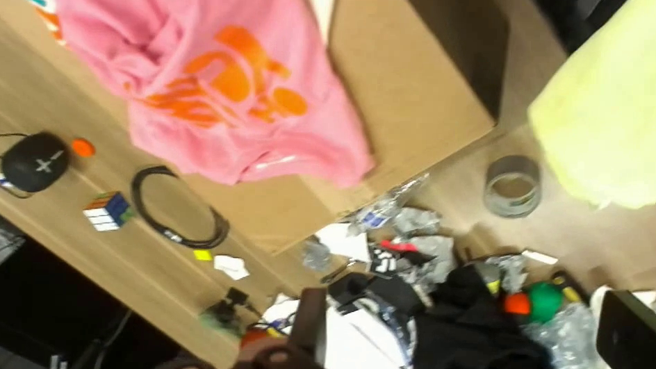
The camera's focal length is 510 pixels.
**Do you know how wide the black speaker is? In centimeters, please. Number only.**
12.0

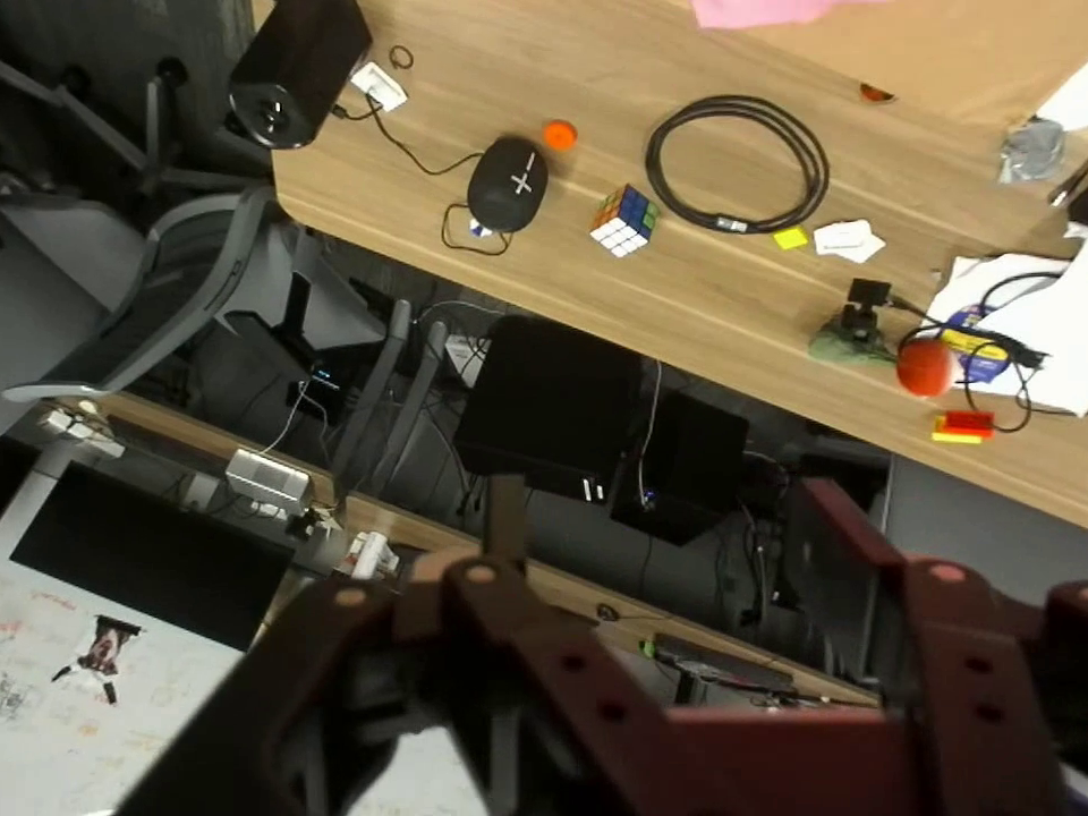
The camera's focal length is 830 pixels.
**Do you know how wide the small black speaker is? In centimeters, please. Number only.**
9.5

